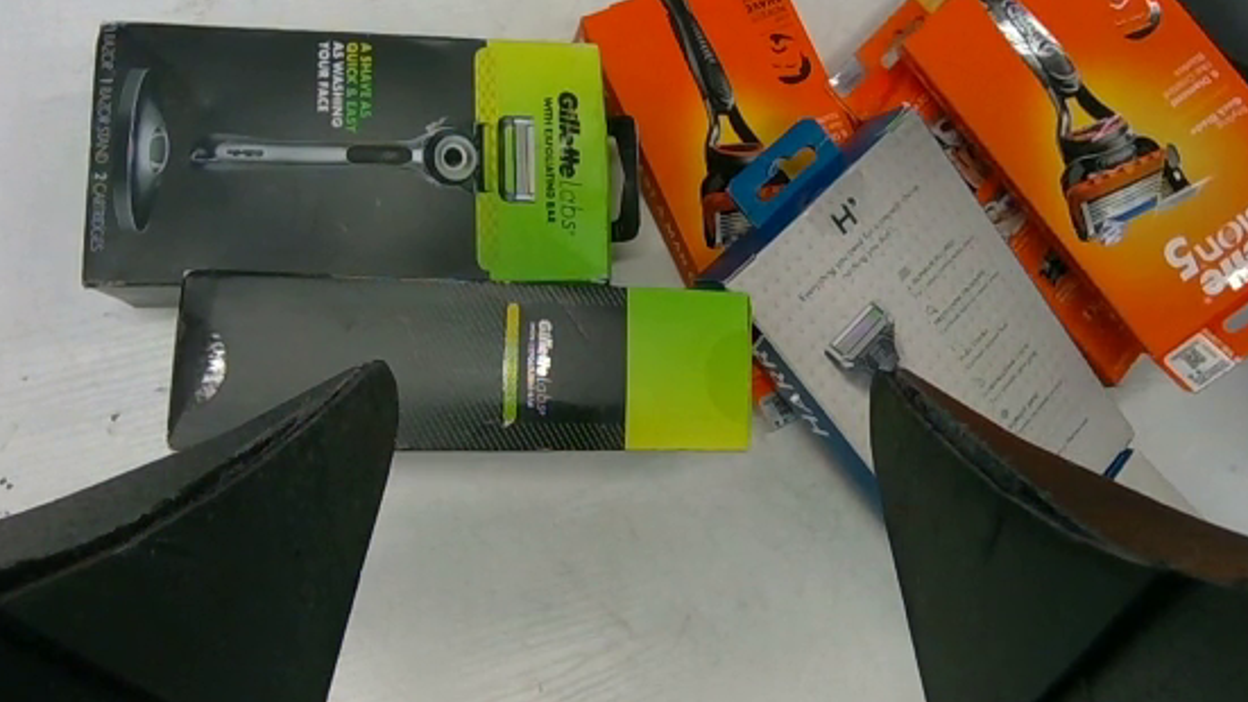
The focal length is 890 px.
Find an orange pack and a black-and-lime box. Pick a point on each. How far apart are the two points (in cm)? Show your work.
Orange pack: pixel (1120, 127), depth ~ 38.1 cm
Black-and-lime box: pixel (349, 155), depth ~ 32.6 cm
Gap in the image plane ~ 31.2 cm
Depth gap = 38.1 - 32.6 = 5.5 cm
Straight-line distance = sqrt(gap in the image plane**2 + depth gap**2) = sqrt(31.2**2 + 5.5**2) = 31.7 cm
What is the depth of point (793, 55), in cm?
40.9
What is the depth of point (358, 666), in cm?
34.7
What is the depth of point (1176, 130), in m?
0.38
